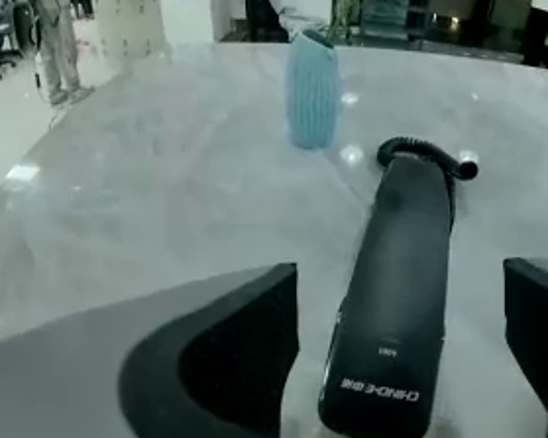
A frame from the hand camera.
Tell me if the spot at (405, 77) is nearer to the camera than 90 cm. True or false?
true
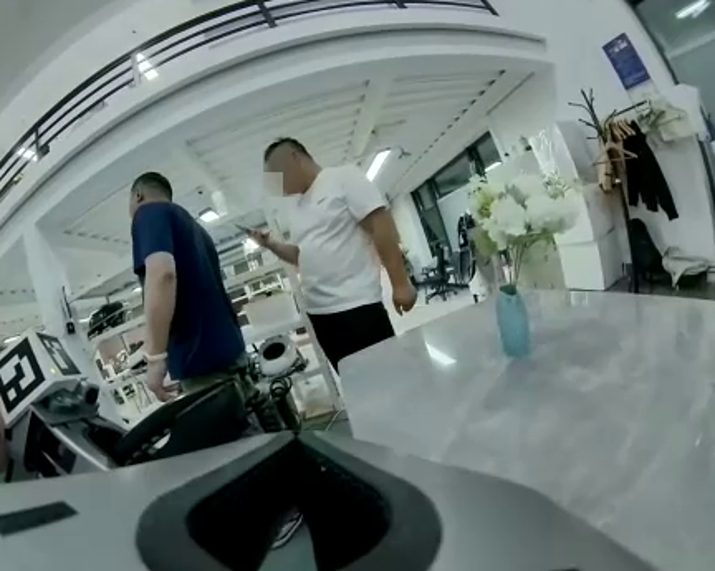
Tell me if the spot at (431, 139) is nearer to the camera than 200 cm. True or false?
false
